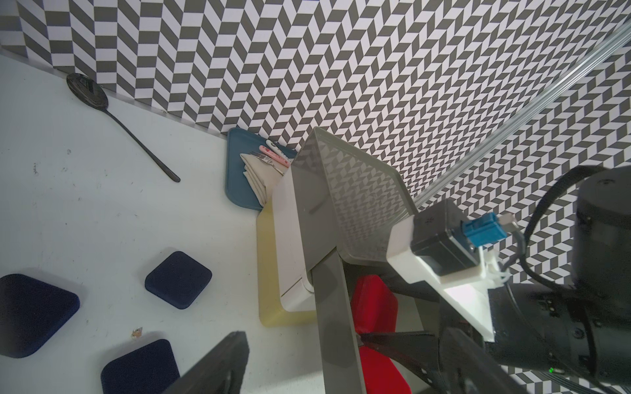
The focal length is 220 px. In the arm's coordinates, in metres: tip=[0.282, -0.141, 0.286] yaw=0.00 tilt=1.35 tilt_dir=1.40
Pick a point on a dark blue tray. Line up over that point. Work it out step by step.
Dark blue tray: at (235, 164)
Spot straight below the gripper: below the image
Gap right in the image ≈ -0.079 m
Gap up in the image ≈ 0.364 m
Image right, in the arm's axes = (cos(yaw), sin(yaw)) = (cos(0.00), sin(0.00)) = (1.000, 0.000)
Image up, in the arm's axes = (-sin(yaw), cos(yaw)) = (0.000, 1.000)
Move = gap right * image right + gap up * image up = -0.079 * (1.000, 0.000) + 0.364 * (0.000, 1.000) = (-0.079, 0.364) m
Goal = tip + move = (0.282, -0.141) + (-0.079, 0.364) = (0.203, 0.223) m
Length of the move = sqrt((-0.079)^2 + 0.364^2) = 0.372 m
Lined up before the move (within 0.02 m)? 0.372 >= 0.02, so no
